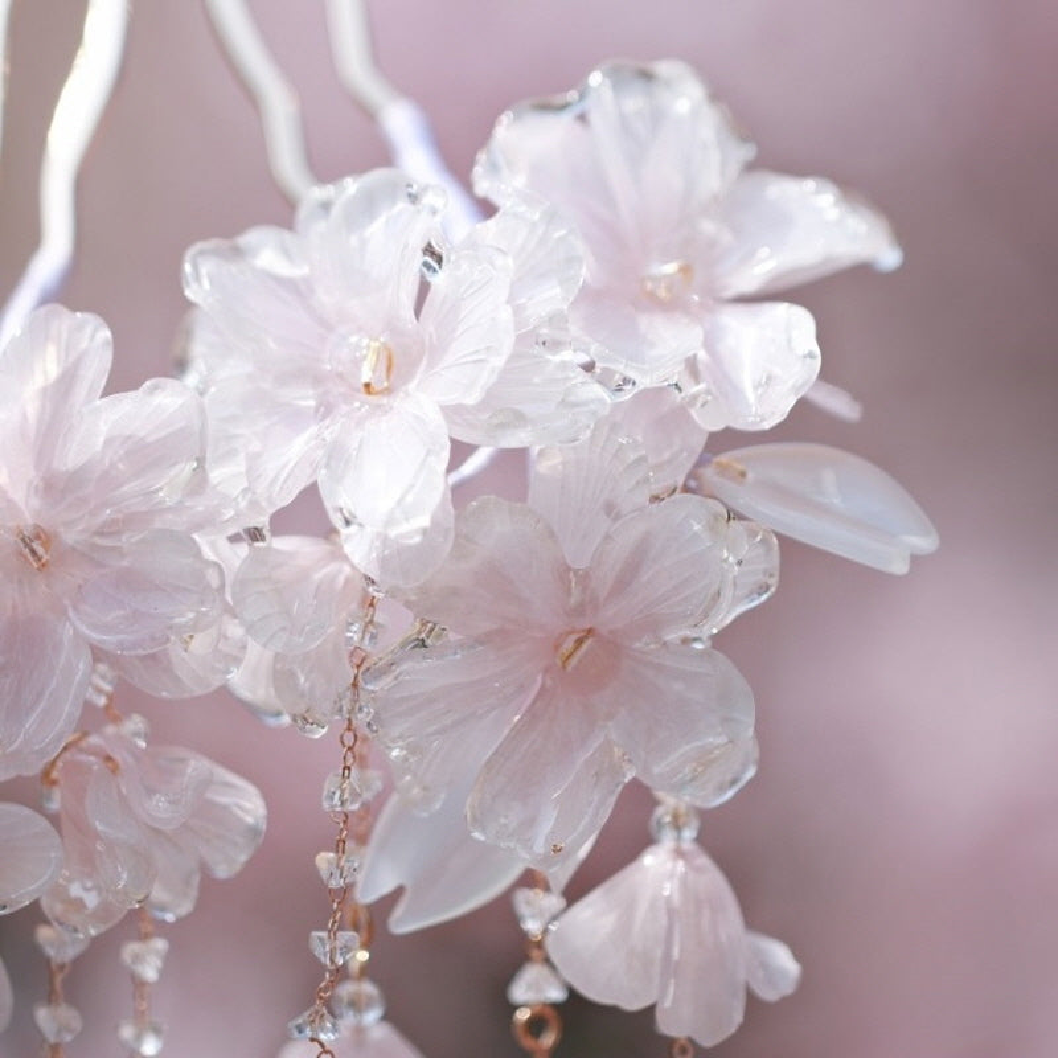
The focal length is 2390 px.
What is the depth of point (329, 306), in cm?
15.0
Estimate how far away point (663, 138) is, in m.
0.167
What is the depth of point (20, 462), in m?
0.145
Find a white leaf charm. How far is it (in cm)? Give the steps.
Position in the image: (825, 501)
Edge pixels: (712, 462), (936, 541)
Apparent size = √((936 - 712)² + (541 - 462)²) = 238 px
Physical size ≈ 1.6 cm
Distance = focal length · physical size / apparent size = 2390 · 1.6 / 238 = 16.1 cm
